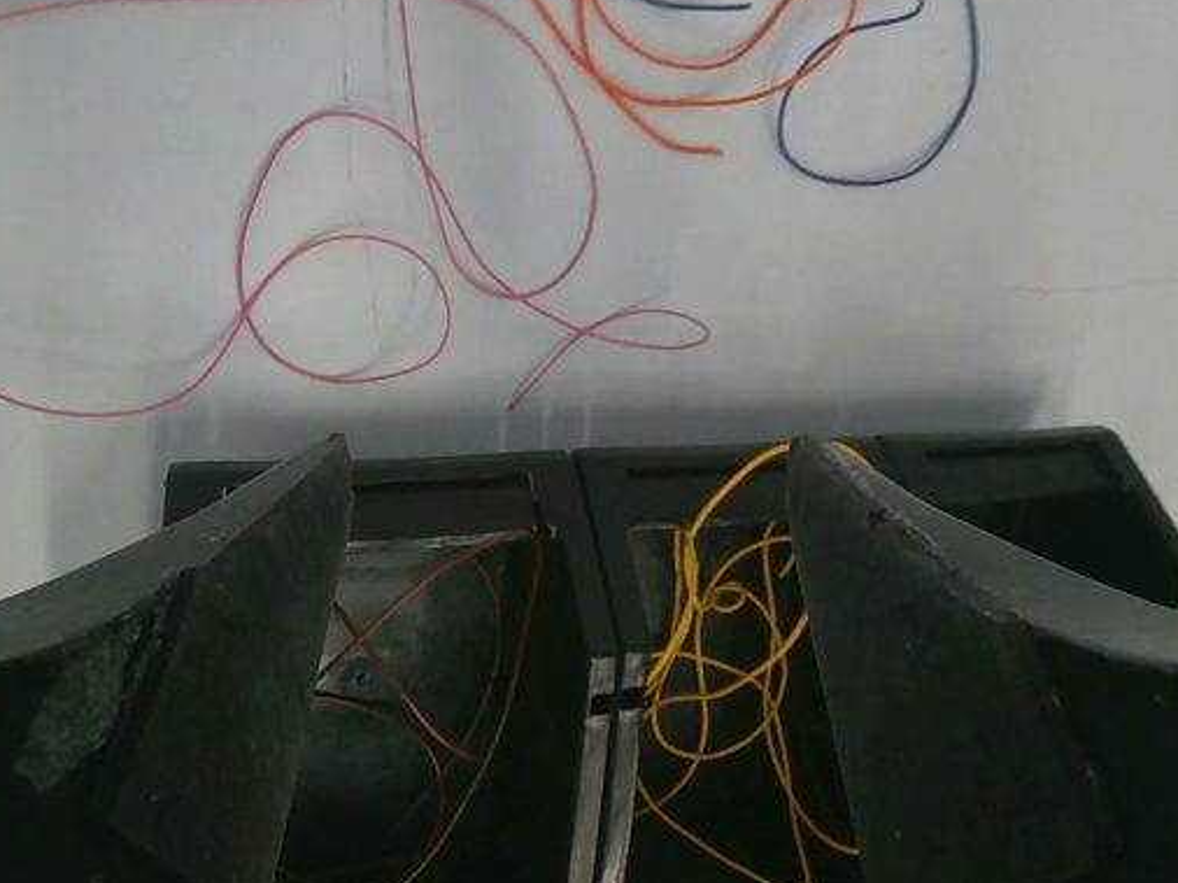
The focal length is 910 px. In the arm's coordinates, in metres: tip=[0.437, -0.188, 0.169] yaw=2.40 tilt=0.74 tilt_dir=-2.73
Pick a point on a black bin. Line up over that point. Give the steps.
Black bin: at (410, 711)
Going straight down, the gripper lands at: (398, 303)
Error right in the image ≈ -0.003 m
Error up in the image ≈ -0.149 m
Image right, in the arm's axes = (cos(yaw), sin(yaw)) = (cos(2.40), sin(2.40)) = (-0.737, 0.675)
Image up, in the arm's axes = (-sin(yaw), cos(yaw)) = (-0.675, -0.737)
Move = error right × image right + error up × image up = -0.003 × (-0.737, 0.675) + (-0.149) × (-0.675, -0.737) = (0.103, 0.108) m
Goal = tip + move = (0.437, -0.188) + (0.103, 0.108) = (0.540, -0.080) m
Length of the move = √(0.103² + 0.108²) = 0.149 m
Already lined up (within 0.02 m)? 0.149 ≥ 0.02, so no
